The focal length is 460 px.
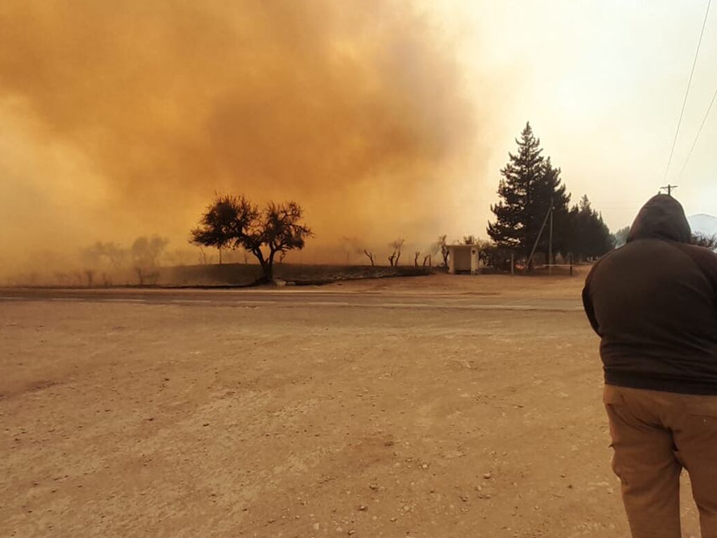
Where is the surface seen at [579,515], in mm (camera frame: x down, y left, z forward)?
(1491, -1335, 2803)

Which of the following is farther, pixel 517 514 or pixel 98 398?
pixel 98 398

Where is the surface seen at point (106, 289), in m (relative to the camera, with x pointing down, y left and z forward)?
(1.25, 15.08, 27.25)

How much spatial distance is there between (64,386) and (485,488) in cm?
539

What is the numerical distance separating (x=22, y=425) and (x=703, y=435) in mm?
5453

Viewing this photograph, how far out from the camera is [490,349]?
25.0 ft

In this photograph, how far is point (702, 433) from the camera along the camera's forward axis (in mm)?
1798

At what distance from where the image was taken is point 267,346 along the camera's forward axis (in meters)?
8.20

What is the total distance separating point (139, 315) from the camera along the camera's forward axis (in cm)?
1224

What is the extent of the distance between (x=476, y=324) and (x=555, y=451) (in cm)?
674

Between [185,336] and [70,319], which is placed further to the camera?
[70,319]

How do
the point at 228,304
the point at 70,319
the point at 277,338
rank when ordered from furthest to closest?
the point at 228,304 > the point at 70,319 > the point at 277,338

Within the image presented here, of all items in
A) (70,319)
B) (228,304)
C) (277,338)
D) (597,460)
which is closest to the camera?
(597,460)

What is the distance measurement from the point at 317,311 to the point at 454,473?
33.2 ft

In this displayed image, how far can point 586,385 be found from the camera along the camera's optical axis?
550 cm

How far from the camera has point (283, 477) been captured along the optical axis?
3390 millimetres

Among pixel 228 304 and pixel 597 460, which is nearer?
pixel 597 460

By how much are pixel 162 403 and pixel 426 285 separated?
79.7 ft

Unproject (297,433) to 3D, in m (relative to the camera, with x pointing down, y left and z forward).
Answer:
(1.51, 0.57, 4.23)

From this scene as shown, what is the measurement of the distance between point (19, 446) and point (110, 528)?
1924 mm

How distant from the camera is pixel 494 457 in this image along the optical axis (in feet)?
11.9

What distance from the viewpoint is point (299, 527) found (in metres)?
2.75

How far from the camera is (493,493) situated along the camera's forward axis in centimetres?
308
